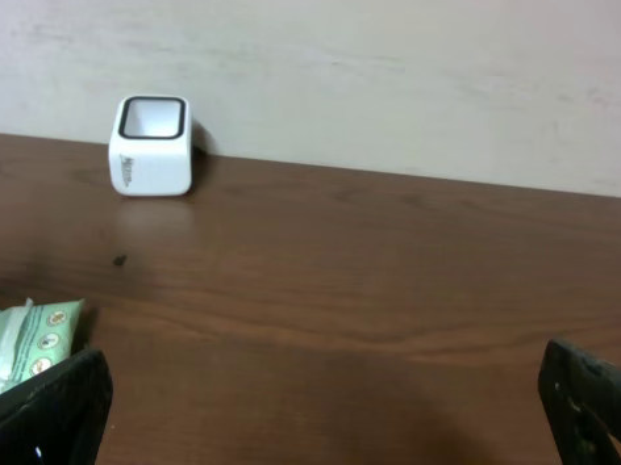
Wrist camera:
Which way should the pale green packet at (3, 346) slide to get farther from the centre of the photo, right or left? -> left
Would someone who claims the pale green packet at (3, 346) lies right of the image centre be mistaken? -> yes
